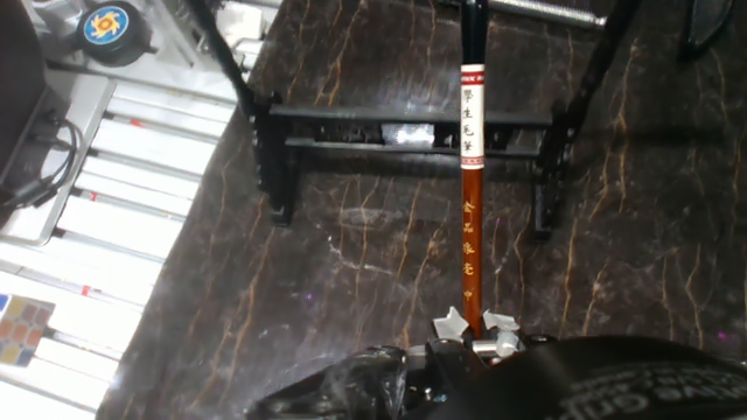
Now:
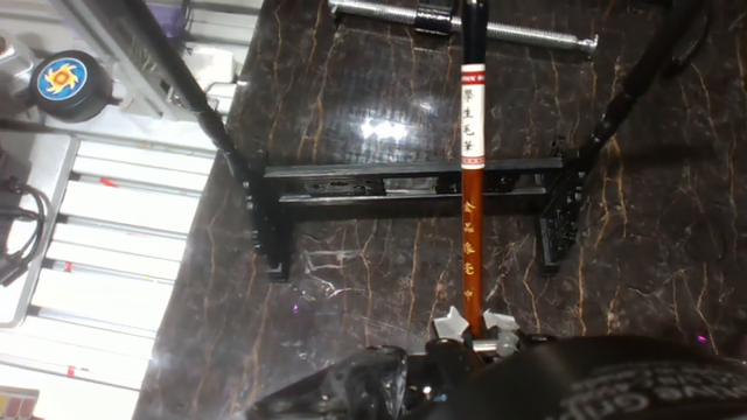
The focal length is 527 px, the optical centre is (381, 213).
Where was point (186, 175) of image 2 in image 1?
[208, 122]
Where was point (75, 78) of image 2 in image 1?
[117, 25]
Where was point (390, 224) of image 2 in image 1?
[391, 181]
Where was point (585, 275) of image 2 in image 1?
[576, 245]
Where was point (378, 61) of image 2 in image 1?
[399, 28]
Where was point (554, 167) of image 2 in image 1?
[545, 124]
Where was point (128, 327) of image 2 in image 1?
[141, 253]
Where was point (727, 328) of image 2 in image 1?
[715, 310]
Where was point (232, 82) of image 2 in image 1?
[260, 39]
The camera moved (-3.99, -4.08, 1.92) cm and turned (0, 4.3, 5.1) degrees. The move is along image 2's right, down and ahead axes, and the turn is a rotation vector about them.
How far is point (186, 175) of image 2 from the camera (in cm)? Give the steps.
Same point in image 1: (208, 122)
Lens distortion: small
With the camera's turn undone = (208, 122) rotated by (0, -4.3, -5.1) degrees = (155, 137)
Shift in y = 137 - 175 = -38 px
Pixels from centre = 137 - 213 = -76 px
Depth = (focal length × move down - pixels from centre × move ahead) / shift = (527 × (-4.08) - (-76) × 1.92) / (-38) = (-2150.16 - (-145.92)) / (-38) = -2004.24 / (-38) = 52.7 cm
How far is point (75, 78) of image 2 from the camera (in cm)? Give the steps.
Same point in image 1: (117, 25)
Lens distortion: small
With the camera's turn undone = (117, 25) rotated by (0, -4.3, -5.1) degrees = (49, 44)
Shift in y = 44 - 78 = -34 px
Pixels from centre = 44 - 213 = -169 px
Depth = (focal length × move down - pixels from centre × move ahead) / shift = (527 × (-4.08) - (-169) × 1.92) / (-34) = (-2150.16 - (-324.48)) / (-34) = -1825.68 / (-34) = 53.7 cm
